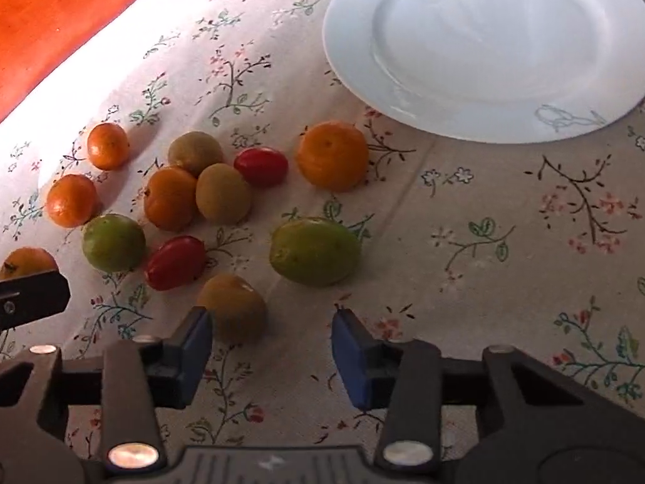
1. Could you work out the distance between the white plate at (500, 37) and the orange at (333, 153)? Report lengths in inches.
5.1 in
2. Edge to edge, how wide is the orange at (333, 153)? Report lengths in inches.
1.3 in
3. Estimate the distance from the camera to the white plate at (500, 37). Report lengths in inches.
9.1 in
